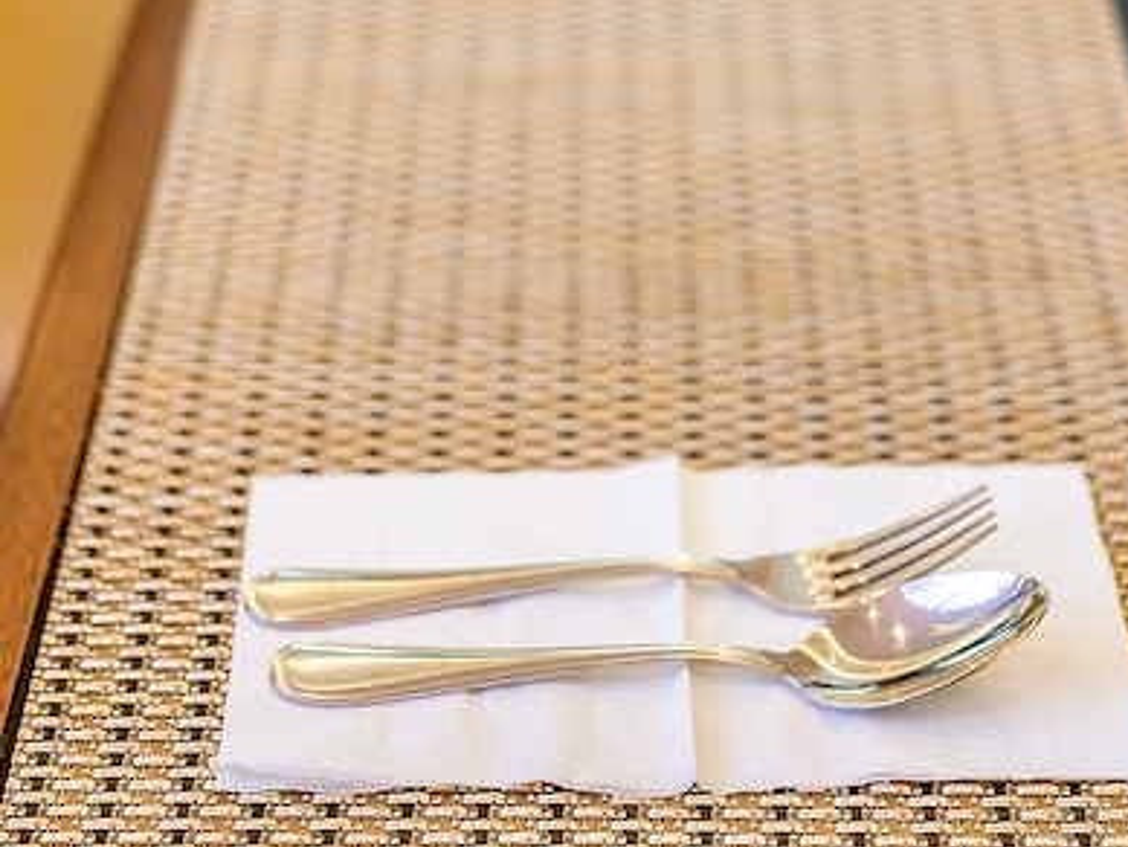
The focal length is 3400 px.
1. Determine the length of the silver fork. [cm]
Approximately 19.1 centimeters
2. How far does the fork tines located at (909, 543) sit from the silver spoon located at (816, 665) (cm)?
Approximately 5.1 centimeters
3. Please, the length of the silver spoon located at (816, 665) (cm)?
Approximately 19.0 centimeters
